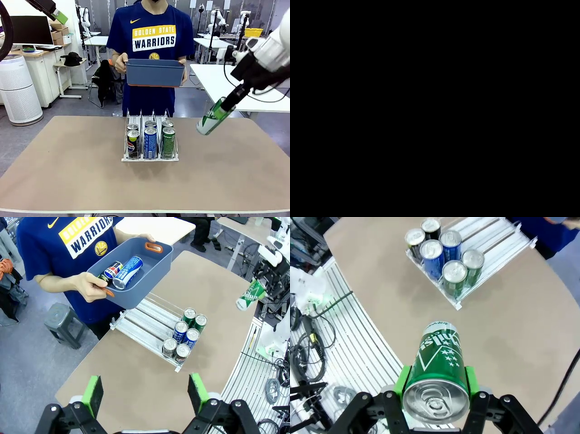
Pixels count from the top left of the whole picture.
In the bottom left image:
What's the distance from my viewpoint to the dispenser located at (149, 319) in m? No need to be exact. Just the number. 0.79
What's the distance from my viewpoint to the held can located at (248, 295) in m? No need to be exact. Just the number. 0.49
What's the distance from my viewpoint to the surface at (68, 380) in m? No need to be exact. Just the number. 0.67
